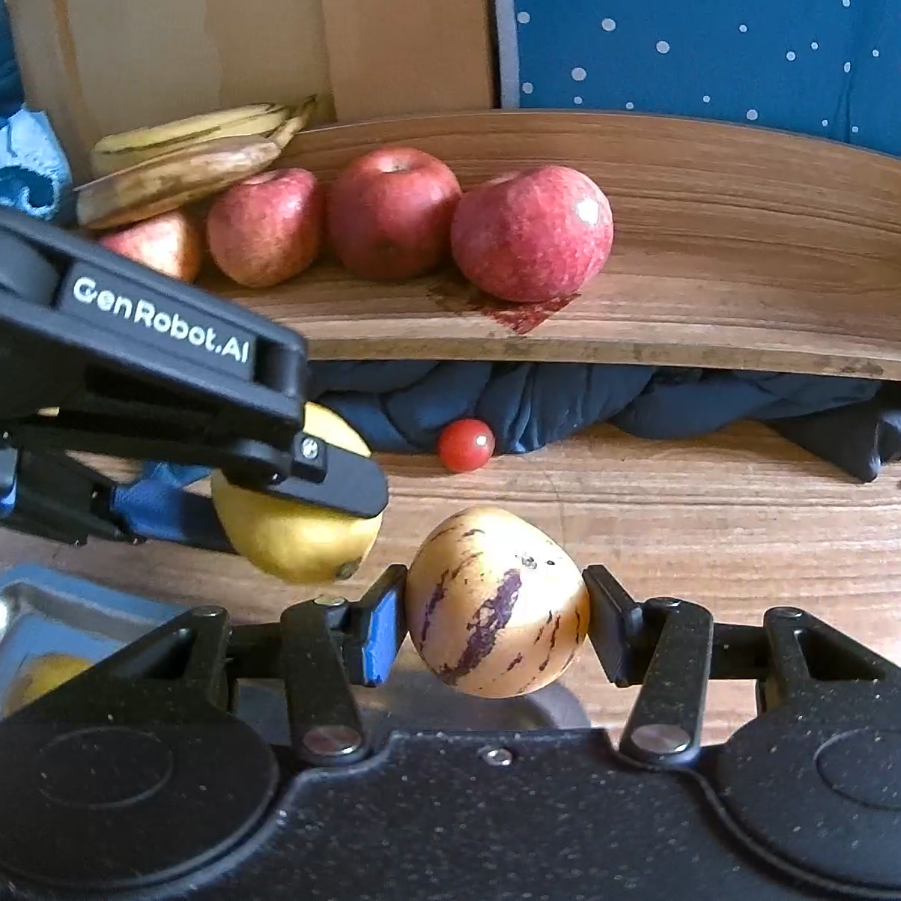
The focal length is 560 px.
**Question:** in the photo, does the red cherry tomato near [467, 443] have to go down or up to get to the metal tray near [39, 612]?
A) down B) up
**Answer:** A) down

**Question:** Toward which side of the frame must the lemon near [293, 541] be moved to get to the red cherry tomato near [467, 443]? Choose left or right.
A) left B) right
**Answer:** B) right

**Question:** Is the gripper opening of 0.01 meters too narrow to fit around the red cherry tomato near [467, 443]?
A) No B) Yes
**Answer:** B) Yes

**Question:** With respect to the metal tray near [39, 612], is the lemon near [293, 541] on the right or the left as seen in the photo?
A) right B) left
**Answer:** A) right

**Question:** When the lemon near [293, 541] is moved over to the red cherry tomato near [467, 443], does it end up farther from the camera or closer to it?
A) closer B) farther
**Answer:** B) farther

